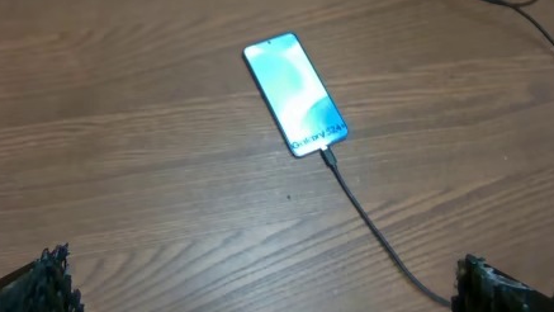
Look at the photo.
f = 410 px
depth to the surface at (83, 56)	490 millimetres
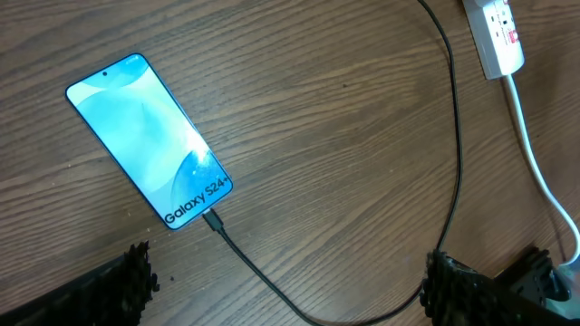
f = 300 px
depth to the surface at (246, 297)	311 millimetres
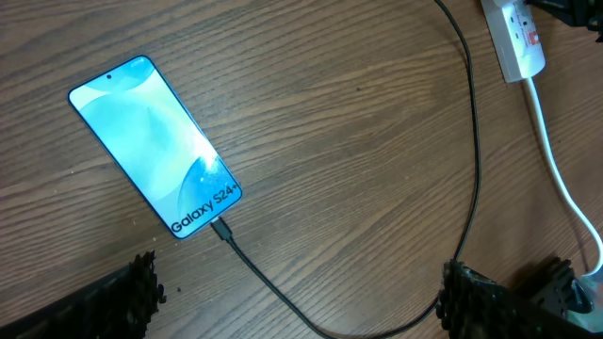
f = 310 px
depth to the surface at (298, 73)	327 millimetres
